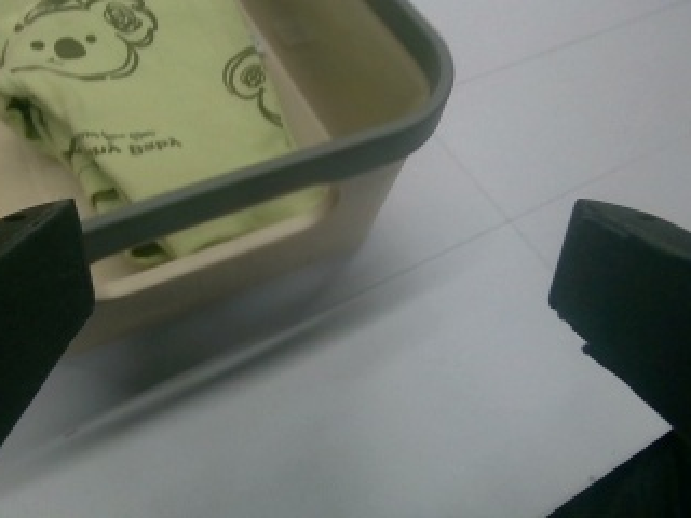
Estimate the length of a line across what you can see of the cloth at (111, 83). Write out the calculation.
True size ~ 12.3 cm
Edges: (4, 119), (250, 38)
Apparent size = sqrt((250 - 4)**2 + (119 - 38)**2) = 259 px
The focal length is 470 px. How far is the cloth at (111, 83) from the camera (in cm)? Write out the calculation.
Depth = focal length * true size / apparent size = 470 * 12.3 / 259 = 22.3 cm
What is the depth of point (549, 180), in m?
0.25
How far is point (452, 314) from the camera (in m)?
0.21
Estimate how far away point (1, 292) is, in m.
0.07
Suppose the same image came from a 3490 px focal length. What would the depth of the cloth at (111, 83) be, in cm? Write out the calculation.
Depth = focal length * true size / apparent size = 3490 * 12.3 / 259 = 165.7 cm
